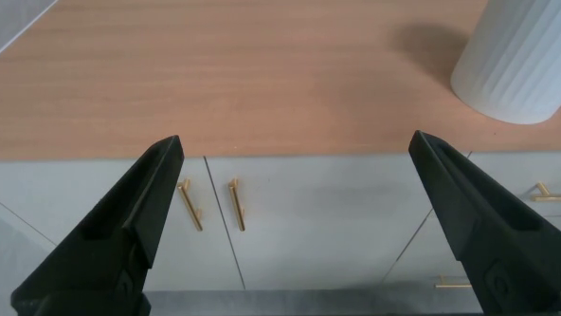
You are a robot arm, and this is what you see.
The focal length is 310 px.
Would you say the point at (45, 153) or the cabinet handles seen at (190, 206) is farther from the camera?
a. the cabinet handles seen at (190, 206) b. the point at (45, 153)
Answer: a
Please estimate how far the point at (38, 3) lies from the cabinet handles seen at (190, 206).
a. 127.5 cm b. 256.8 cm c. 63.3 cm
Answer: c
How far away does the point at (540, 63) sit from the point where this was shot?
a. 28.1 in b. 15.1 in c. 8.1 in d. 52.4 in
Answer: b
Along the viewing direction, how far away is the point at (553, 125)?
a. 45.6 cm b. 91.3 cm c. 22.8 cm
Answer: a
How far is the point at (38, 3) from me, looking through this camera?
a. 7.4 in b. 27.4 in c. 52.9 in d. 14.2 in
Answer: b
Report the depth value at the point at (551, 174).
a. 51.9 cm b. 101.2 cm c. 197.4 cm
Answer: a
